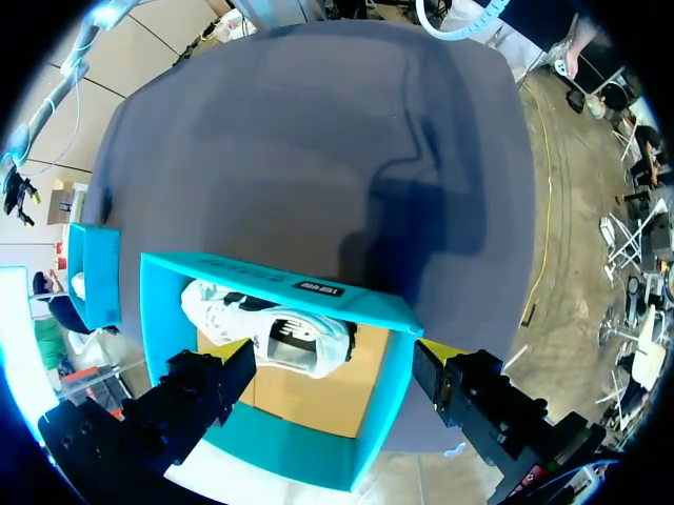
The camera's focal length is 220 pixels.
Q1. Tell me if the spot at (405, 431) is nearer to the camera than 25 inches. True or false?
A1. true

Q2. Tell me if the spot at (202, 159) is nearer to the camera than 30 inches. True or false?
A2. true

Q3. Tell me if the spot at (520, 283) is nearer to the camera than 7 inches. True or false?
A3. false

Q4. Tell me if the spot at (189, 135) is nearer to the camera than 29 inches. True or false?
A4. true

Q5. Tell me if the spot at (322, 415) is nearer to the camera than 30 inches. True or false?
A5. true

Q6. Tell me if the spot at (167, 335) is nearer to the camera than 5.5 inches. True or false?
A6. false

